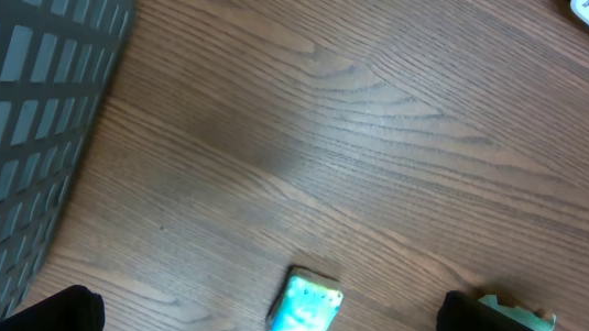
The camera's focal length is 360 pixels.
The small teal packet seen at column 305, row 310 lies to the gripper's right.
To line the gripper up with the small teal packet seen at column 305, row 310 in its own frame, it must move 187 mm down.
